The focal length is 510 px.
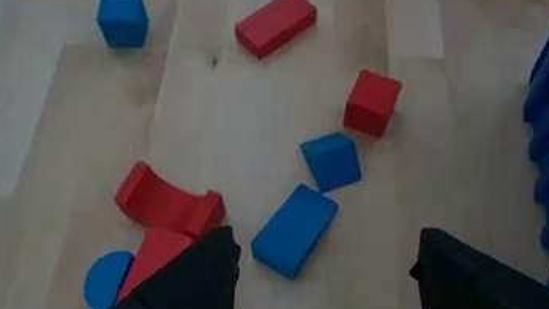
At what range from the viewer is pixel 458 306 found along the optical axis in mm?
83

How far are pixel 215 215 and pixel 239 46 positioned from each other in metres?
0.152

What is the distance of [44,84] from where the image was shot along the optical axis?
1.282 feet

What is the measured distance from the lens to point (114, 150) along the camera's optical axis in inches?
14.26

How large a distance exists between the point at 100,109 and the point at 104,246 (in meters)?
0.108

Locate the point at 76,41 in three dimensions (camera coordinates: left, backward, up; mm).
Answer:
(159, -410, 91)

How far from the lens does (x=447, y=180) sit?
13.74 inches

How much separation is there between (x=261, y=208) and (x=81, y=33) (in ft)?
0.696

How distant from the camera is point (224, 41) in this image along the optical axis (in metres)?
0.409

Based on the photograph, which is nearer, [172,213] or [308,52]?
[172,213]

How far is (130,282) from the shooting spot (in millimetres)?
286

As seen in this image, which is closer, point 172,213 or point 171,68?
point 172,213

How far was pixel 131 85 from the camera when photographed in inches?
15.33

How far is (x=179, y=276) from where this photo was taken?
0.079 metres

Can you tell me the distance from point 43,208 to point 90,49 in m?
0.137

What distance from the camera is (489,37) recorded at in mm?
408

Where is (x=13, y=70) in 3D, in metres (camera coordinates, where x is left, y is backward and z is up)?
(0.204, -0.398, 0.066)

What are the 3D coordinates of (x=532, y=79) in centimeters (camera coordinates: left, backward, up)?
(-19.1, -37.9, 5.5)

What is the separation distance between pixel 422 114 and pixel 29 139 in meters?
0.285

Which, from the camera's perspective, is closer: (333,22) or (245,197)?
(245,197)

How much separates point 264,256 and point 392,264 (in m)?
0.082
